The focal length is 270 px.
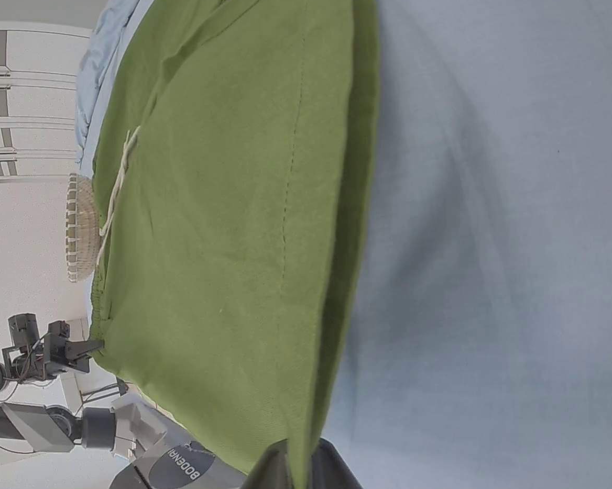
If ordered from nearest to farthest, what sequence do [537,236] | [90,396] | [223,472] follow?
[537,236], [223,472], [90,396]

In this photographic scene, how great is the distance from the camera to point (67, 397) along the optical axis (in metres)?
2.08

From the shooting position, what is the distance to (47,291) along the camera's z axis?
2188mm

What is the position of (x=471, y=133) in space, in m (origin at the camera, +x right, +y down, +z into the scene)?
(0.055, -0.039, 0.083)

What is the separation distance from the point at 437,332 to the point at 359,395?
0.05 metres

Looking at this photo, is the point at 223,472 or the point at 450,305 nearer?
the point at 450,305

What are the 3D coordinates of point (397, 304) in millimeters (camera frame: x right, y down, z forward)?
(35, 22, 98)

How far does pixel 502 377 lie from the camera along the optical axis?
0.230ft

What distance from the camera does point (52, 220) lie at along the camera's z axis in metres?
2.02

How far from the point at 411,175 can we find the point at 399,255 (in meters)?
0.03

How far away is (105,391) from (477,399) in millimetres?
3956

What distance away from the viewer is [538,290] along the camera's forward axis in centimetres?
6.7

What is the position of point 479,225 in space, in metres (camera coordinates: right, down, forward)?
(0.056, -0.008, 0.080)

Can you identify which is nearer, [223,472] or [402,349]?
[402,349]

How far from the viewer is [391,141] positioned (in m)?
0.10

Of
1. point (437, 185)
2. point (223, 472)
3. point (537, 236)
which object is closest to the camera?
point (537, 236)

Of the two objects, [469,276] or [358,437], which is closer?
[469,276]

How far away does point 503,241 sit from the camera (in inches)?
2.95

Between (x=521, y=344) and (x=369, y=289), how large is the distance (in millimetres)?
58

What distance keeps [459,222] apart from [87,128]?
1354 mm

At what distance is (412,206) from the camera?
9.6 centimetres

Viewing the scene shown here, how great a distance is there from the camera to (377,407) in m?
0.10

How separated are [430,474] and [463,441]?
2.3 centimetres
